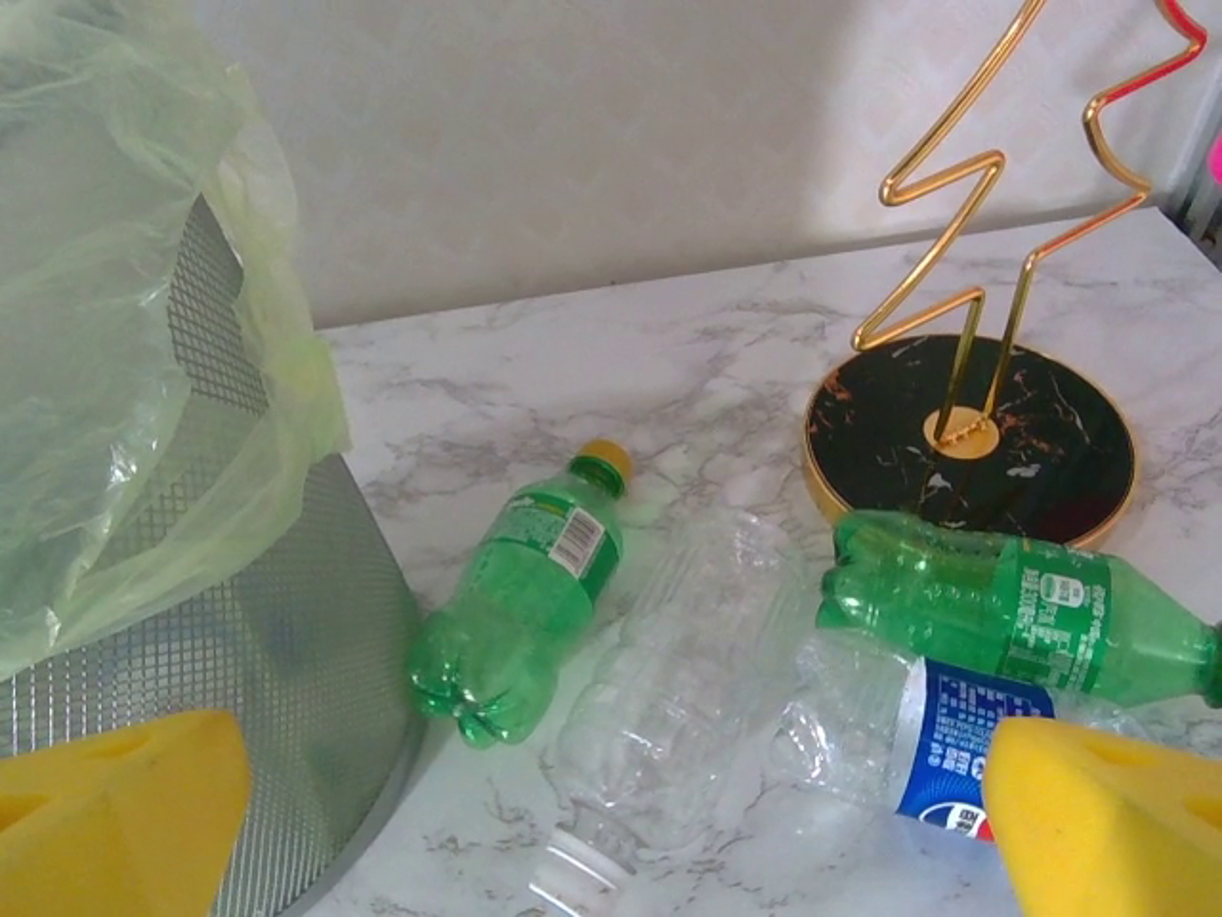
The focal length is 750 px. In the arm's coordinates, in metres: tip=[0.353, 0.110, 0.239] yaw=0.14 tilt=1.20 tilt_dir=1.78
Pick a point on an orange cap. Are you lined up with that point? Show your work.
Orange cap: pixel (606, 457)
Spot straight below the gripper: below the picture
Offset right in the picture ~ -0.036 m
Offset up in the picture ~ 0.230 m
Picture right, in the arm's axes = (cos(yaw), sin(yaw)) = (cos(0.14), sin(0.14)) = (0.990, 0.140)
Picture up, in the arm's axes = (-sin(yaw), cos(yaw)) = (-0.140, 0.990)
Move = offset right * picture right + offset up * picture up = -0.036 * (0.990, 0.140) + 0.230 * (-0.140, 0.990) = (-0.068, 0.223) m
New position = tip + move = (0.353, 0.110) + (-0.068, 0.223) = (0.285, 0.333) m
Distance to move = sqrt((-0.068)**2 + 0.223**2) = 0.233 m
Lined up (within 0.02 m)? 0.233 >= 0.02, so no
